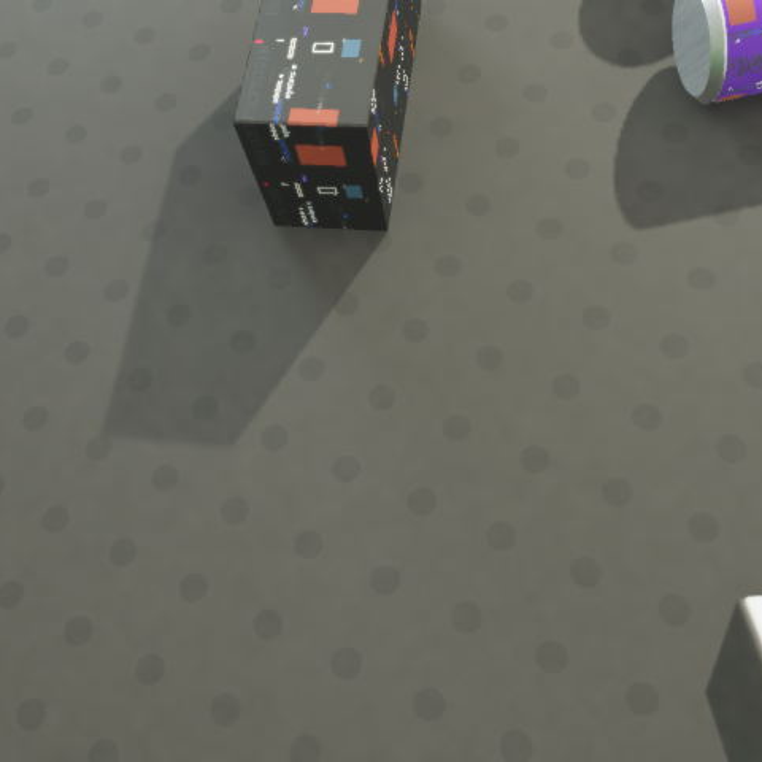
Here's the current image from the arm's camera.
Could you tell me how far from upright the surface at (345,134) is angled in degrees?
1
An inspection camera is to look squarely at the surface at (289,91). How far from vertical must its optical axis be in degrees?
0
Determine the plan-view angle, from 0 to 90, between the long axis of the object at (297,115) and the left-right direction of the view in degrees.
82
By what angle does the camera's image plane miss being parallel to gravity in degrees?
66
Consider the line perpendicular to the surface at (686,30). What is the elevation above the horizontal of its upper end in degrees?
0
